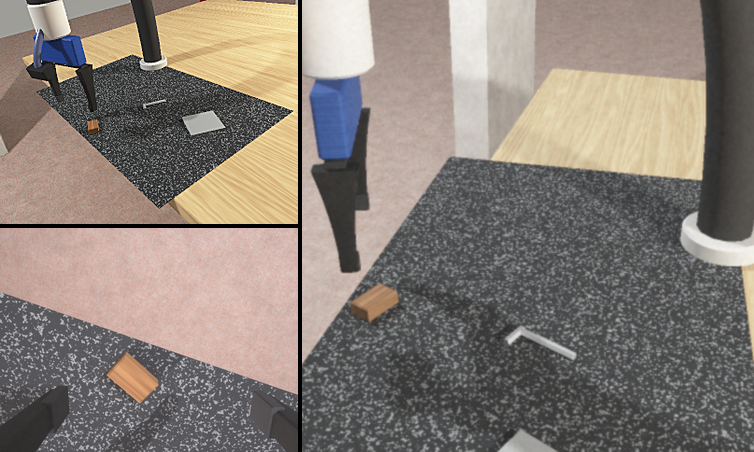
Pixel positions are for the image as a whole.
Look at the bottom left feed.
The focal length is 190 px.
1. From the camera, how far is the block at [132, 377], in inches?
6.2 inches
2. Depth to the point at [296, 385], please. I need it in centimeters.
84.5 centimeters
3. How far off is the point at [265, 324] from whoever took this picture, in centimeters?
78.7 centimeters
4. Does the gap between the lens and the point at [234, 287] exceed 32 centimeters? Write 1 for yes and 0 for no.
1
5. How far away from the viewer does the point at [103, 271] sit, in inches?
29.0 inches
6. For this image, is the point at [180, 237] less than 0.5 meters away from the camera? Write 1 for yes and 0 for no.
0
